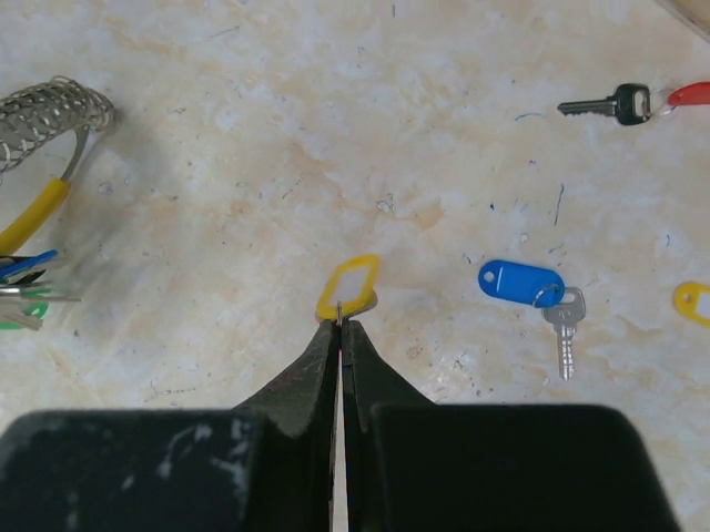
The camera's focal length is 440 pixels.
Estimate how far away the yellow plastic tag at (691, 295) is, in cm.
26.2
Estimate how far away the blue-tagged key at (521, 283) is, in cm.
24.6
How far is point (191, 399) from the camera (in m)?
0.258
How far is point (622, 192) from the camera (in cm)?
25.2
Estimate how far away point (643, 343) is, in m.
0.249
